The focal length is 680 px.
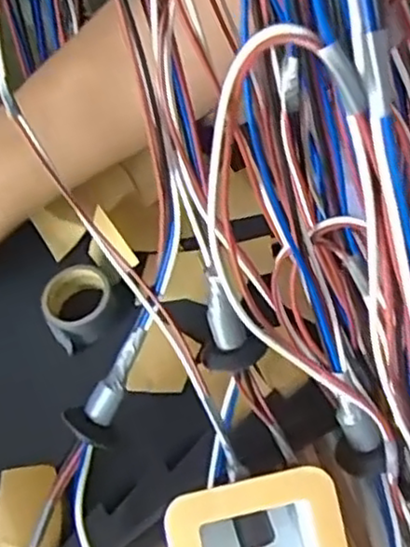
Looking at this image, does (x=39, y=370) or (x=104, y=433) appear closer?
(x=104, y=433)

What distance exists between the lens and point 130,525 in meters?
0.30

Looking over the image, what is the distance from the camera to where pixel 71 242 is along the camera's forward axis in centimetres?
39.1

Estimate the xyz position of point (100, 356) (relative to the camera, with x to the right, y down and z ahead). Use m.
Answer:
(-0.055, 0.043, 0.356)

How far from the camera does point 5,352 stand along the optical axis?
14.23 inches

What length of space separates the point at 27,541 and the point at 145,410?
0.08 meters

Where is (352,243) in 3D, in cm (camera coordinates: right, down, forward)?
(5.3, -1.1, 24.8)

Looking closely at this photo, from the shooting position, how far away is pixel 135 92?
304 millimetres

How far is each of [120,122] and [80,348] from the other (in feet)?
0.41

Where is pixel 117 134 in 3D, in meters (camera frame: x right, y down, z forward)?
(-0.041, -0.066, 0.313)

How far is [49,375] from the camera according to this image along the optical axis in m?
0.35

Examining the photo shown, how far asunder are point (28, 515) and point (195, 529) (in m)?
0.08

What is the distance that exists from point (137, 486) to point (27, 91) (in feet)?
0.60

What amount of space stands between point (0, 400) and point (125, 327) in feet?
0.24

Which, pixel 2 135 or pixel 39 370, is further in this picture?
pixel 39 370

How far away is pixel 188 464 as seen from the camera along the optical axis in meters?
0.31

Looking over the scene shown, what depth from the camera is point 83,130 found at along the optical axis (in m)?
0.31

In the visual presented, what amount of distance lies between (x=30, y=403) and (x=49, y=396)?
1.1 cm

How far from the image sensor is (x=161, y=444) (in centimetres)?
31.7

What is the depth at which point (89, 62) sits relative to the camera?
29.9 centimetres
